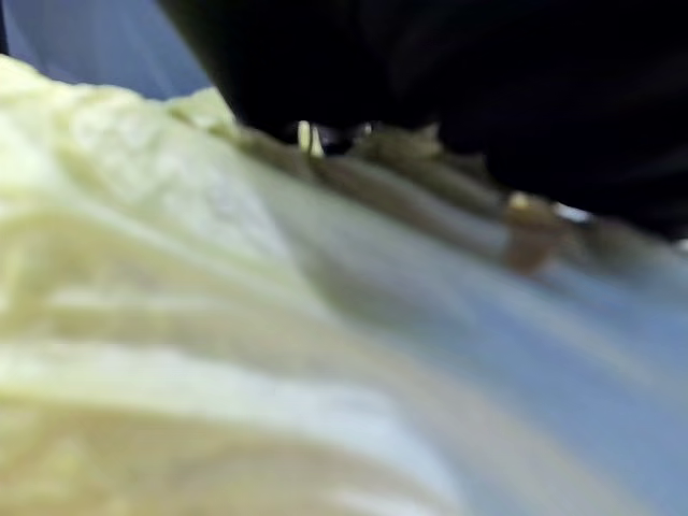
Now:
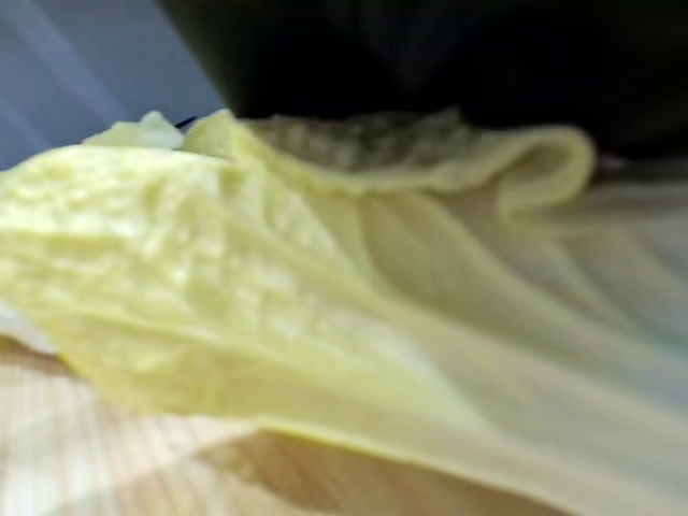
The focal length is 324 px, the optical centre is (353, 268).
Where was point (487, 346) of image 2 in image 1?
[435, 408]
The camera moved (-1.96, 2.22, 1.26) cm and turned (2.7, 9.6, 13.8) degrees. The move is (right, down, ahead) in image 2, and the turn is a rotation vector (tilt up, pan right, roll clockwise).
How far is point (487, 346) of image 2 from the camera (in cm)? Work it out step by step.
In image 1: (435, 408)
Lens distortion: small
Corrected for the turn = (435, 408) rotated by (-2.7, -9.6, -13.8) degrees = (413, 404)
Shift in x = 413 - 487 = -74 px
Pixels from centre = 413 - 353 = 60 px
Depth = (focal length * move right - pixels from centre * move ahead) / shift = (324 * (-1.96) - 60 * 1.26) / (-74) = (-635.04 - 75.6) / (-74) = -710.64 / (-74) = 9.6 cm
